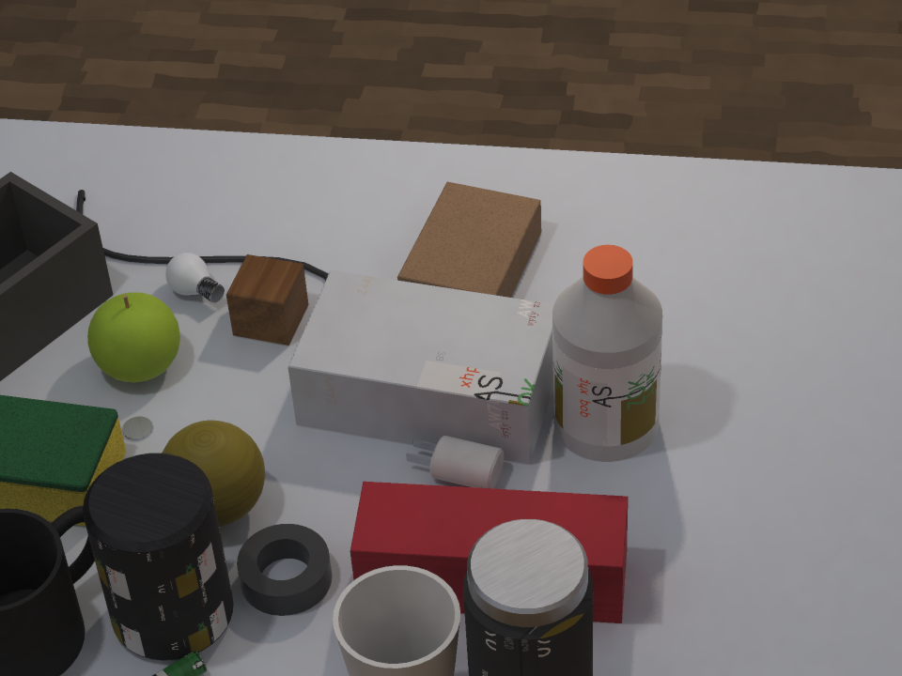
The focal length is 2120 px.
Is the jar seen at x=528, y=602 nearer than 0.5 meters to the camera or not? Answer in JSON.
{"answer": false}
Which is more close to camera, the can seen at x=159, y=555 or the cube seen at x=267, y=299? Answer in JSON.
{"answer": "can"}
Along the viewing direction, how far away is the mug seen at x=53, y=609 (metres)? Answer in JSON.
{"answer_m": 1.22}
what is distance of the spot at pixel x=11, y=464 to the camera
I need it in metres. Answer in JSON.
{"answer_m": 1.32}
